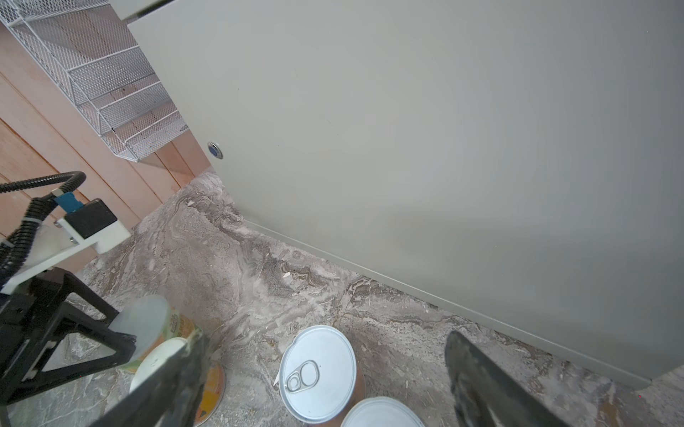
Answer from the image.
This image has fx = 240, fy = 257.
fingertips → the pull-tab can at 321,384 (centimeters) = 15.6
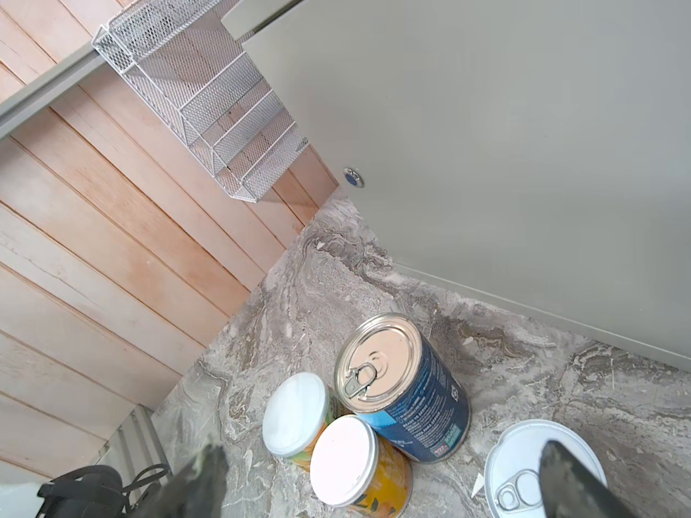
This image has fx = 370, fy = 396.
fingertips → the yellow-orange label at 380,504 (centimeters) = 25.8
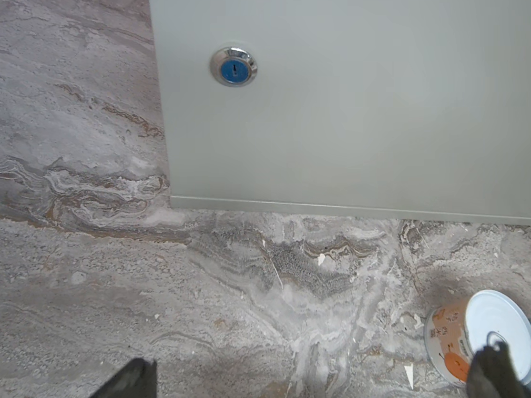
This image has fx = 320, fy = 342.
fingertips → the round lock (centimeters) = 15.2
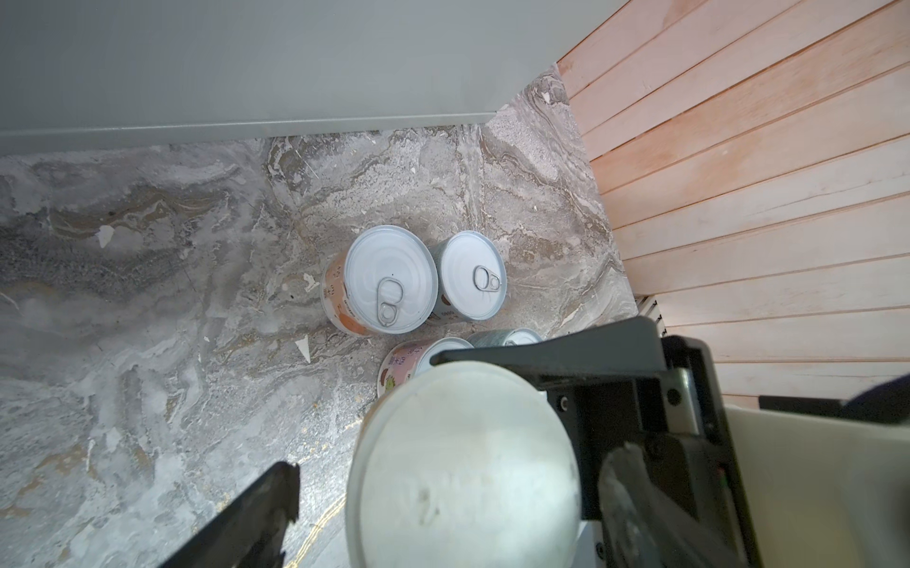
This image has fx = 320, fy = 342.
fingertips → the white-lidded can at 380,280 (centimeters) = 15.4
